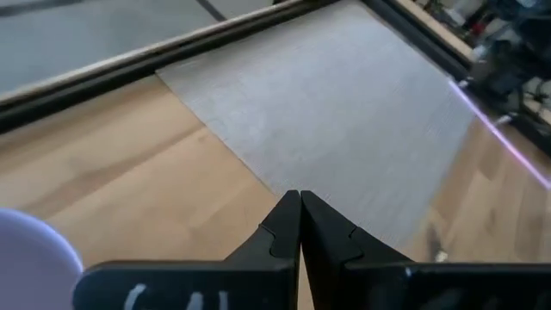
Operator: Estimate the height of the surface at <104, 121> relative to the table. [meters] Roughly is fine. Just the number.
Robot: 0.00
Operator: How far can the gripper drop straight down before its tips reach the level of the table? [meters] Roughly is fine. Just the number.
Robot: 0.18
